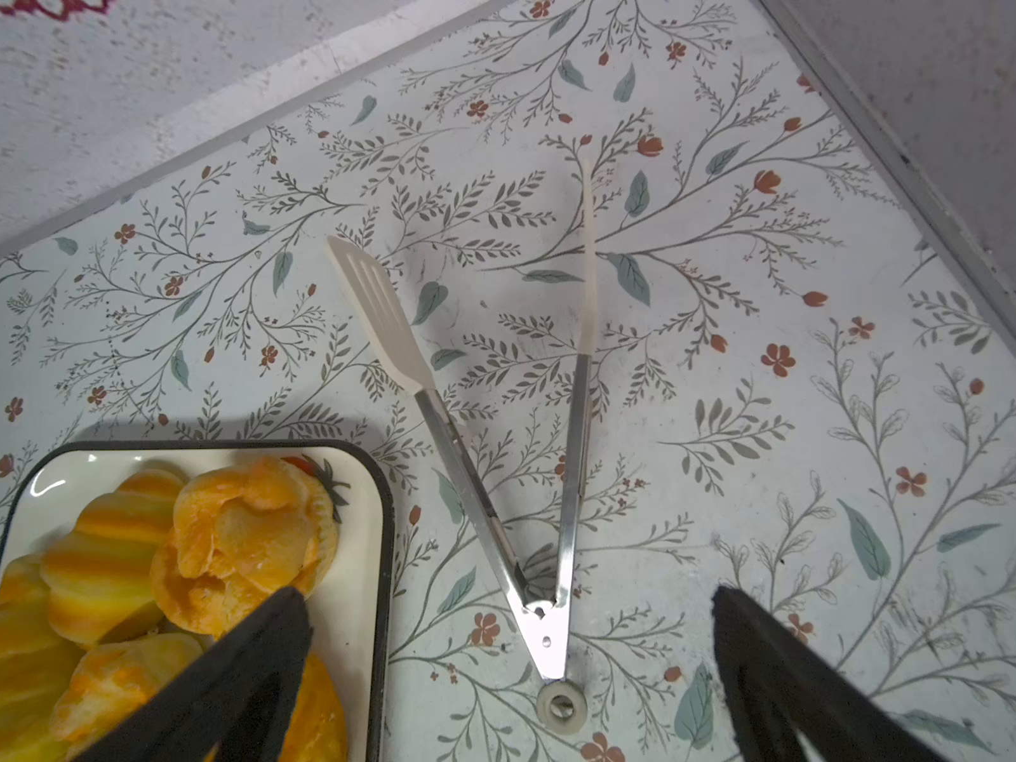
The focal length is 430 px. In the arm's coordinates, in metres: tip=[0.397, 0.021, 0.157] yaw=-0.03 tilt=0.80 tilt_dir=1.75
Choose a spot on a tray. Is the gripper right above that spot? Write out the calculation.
Tray: pixel (82, 472)
Spot straight below the gripper: (559, 558)
Offset right in the picture: about -0.313 m
Offset up in the picture: about 0.045 m
Picture right, in the arm's axes = (cos(yaw), sin(yaw)) = (cos(-0.03), sin(-0.03)) = (1.000, -0.030)
Picture up, in the arm's axes = (-sin(yaw), cos(yaw)) = (0.030, 1.000)
Move = offset right * picture right + offset up * picture up = -0.313 * (1.000, -0.030) + 0.045 * (0.030, 1.000) = (-0.312, 0.054) m
Goal = tip + move = (0.397, 0.021) + (-0.312, 0.054) = (0.085, 0.075) m
Distance to move = sqrt((-0.312)^2 + 0.054^2) = 0.317 m
Lined up (within 0.02 m)? 0.317 >= 0.02, so no
